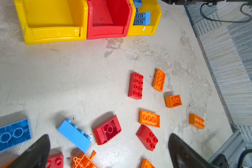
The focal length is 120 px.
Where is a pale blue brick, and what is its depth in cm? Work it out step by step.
Pixel: (73, 136)
Edge pixels: (60, 122), (89, 146)
Size in the image = √((89 - 60)² + (146 - 122)²) = 38 px
True size ≈ 6.6 cm
Distance from the camera = focal length × true size / size in the image = 120 × 6.6 / 38 = 20.8 cm
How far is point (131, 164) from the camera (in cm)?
27.4
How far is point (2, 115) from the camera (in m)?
0.199
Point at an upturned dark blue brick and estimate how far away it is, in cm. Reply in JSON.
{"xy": [2, 137], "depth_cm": 17.9}
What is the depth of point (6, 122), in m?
0.199
